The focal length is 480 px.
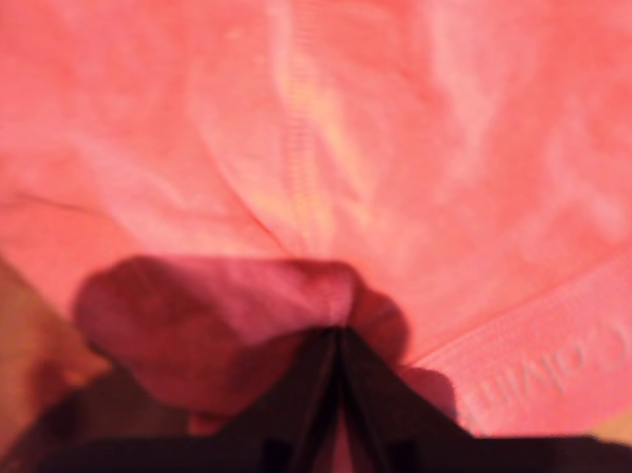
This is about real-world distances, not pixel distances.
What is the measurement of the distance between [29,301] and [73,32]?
0.247 feet

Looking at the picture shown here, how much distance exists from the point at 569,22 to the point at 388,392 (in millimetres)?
100

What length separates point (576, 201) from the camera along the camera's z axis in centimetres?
12.6

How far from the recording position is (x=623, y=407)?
12.5cm

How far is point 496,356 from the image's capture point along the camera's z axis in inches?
5.06

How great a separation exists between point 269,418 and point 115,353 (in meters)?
0.067

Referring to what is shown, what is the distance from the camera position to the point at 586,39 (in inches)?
4.65

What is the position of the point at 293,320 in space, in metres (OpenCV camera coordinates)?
(-0.006, 0.023, 0.129)

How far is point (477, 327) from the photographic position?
129 mm

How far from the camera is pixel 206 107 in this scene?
134mm

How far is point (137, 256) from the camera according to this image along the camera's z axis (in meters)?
0.130

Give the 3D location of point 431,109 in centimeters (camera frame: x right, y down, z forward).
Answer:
(3.1, -3.5, 13.0)

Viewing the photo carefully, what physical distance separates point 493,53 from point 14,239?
0.450 ft

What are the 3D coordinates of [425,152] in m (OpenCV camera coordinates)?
(0.030, -0.023, 0.130)

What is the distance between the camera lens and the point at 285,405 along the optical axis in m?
0.089

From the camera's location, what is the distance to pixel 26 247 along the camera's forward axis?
133 mm

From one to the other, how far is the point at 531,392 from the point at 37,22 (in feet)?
0.549

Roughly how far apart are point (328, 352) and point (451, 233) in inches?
1.86
